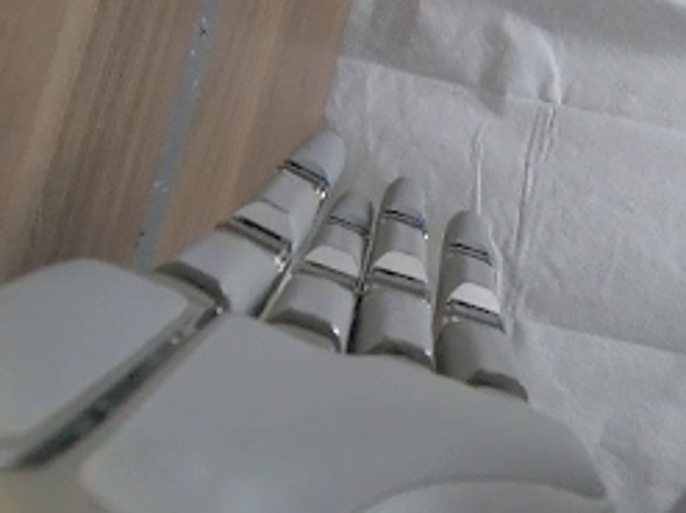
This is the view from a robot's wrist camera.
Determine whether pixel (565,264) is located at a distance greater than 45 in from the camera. no
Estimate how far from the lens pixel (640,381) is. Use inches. 19.3 in
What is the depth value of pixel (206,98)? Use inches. 11.6 in
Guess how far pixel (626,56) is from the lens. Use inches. 19.7 in
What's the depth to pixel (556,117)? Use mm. 509 mm
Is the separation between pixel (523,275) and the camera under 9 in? no
